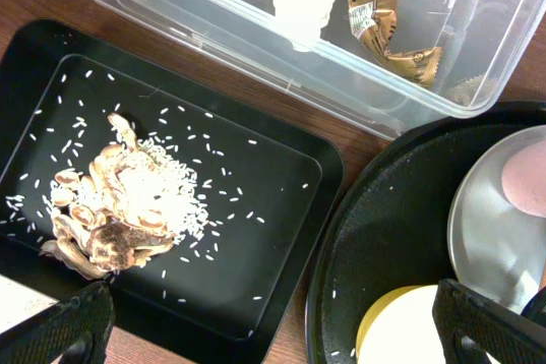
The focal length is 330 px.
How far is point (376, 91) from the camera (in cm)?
28.4
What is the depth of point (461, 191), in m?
0.275
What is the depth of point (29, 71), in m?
0.267
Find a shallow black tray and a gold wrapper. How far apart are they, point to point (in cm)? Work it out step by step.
Shallow black tray: at (384, 255), depth ≈ 28.5 cm
Gold wrapper: at (371, 12), depth ≈ 26.6 cm
Gap in the image plane ≈ 20.1 cm
Depth gap = 28.5 - 26.6 = 1.9 cm
Total distance = √(gap in the image plane² + depth gap²) = √(20.1² + 1.9²) = 20.2 cm
